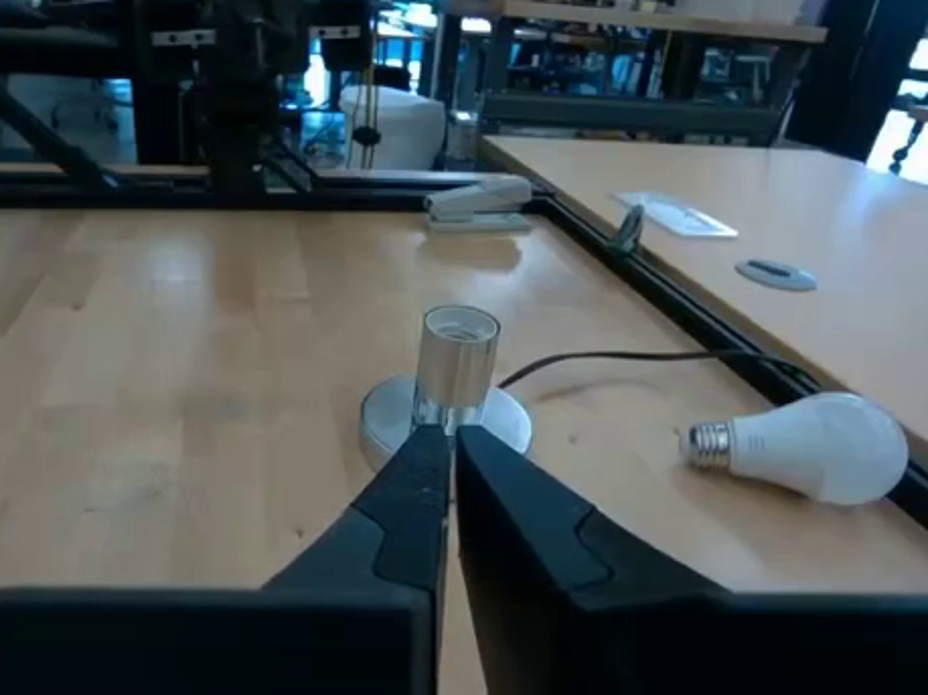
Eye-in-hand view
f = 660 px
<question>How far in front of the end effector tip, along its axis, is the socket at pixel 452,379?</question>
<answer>8.5 in.</answer>
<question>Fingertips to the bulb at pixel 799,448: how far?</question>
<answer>12.6 in.</answer>
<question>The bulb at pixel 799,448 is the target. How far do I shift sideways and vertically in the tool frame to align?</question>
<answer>8.2 in right, then 4.9 in down.</answer>
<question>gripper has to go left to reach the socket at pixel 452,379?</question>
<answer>No.</answer>
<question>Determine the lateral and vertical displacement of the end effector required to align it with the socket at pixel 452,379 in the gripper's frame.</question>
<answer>1.0 in right, then 3.5 in down.</answer>
